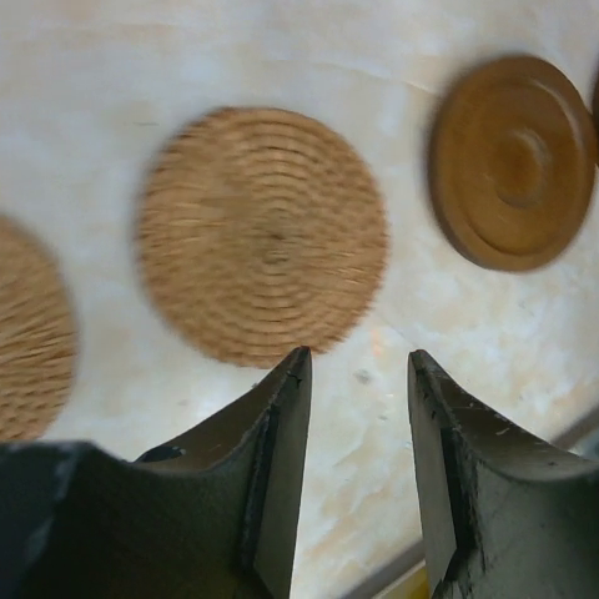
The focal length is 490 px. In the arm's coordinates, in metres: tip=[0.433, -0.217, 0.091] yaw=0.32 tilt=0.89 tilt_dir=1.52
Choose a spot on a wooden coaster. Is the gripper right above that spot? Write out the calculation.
Wooden coaster: at (513, 140)
Where the gripper would land: (297, 336)
Offset right in the picture ≈ 0.116 m
Offset up in the picture ≈ 0.094 m
Picture right, in the arm's axes = (cos(yaw), sin(yaw)) = (cos(0.32), sin(0.32)) = (0.949, 0.315)
Picture up, in the arm's axes = (-sin(yaw), cos(yaw)) = (-0.315, 0.949)
Move = offset right × picture right + offset up × picture up = 0.116 × (0.949, 0.315) + 0.094 × (-0.315, 0.949) = (0.080, 0.126) m
Goal = tip + move = (0.433, -0.217) + (0.080, 0.126) = (0.513, -0.091) m
Length of the move = √(0.080² + 0.126²) = 0.149 m
Lined up (within 0.02 m)? 0.149 ≥ 0.02, so no
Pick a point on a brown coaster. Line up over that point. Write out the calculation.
Brown coaster: at (263, 221)
Where the gripper would land: (297, 336)
Offset right in the picture ≈ -0.014 m
Offset up in the picture ≈ 0.049 m
Picture right, in the arm's axes = (cos(yaw), sin(yaw)) = (cos(0.32), sin(0.32)) = (0.949, 0.315)
Picture up, in the arm's axes = (-sin(yaw), cos(yaw)) = (-0.315, 0.949)
Move = offset right × picture right + offset up × picture up = -0.014 × (0.949, 0.315) + 0.049 × (-0.315, 0.949) = (-0.029, 0.042) m
Goal = tip + move = (0.433, -0.217) + (-0.029, 0.042) = (0.404, -0.175) m
Length of the move = √((-0.029)² + 0.042²) = 0.051 m
Lined up already (within 0.02 m)? 0.051 ≥ 0.02, so no
